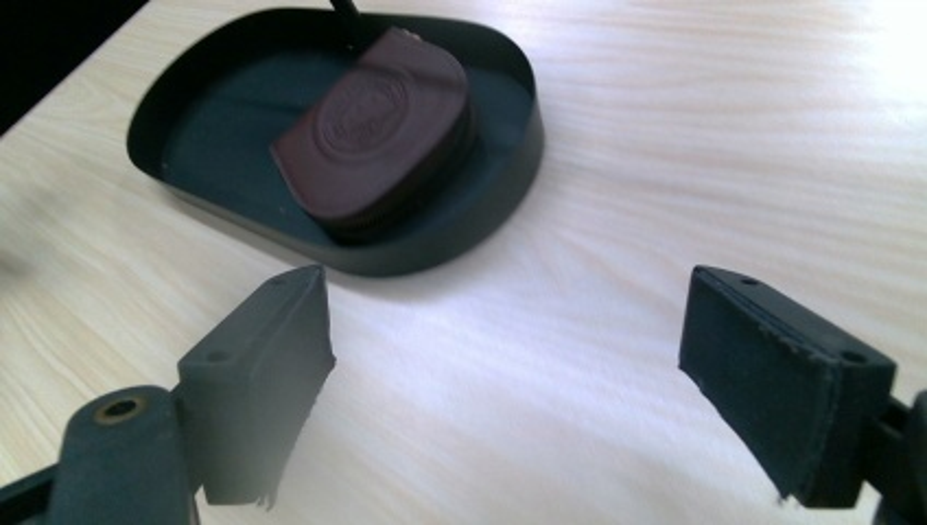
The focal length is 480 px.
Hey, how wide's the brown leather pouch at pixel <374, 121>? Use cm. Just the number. 10.7
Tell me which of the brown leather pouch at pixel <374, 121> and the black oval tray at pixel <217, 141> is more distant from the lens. black oval tray
